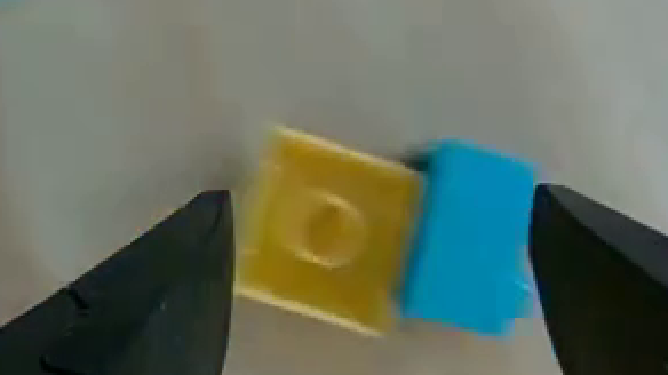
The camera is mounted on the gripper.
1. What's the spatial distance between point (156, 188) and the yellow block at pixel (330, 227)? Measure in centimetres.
Roughly 4.1cm in a straight line.
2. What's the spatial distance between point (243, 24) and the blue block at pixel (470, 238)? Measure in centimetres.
Roughly 6.9cm in a straight line.
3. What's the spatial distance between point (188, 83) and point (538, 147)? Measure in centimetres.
Roughly 8.0cm in a straight line.
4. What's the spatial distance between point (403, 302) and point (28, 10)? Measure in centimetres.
Roughly 9.9cm in a straight line.
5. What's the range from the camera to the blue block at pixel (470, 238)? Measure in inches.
5.3in from the camera.
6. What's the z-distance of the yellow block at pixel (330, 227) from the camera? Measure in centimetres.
The yellow block at pixel (330, 227) sits about 14.2cm away.
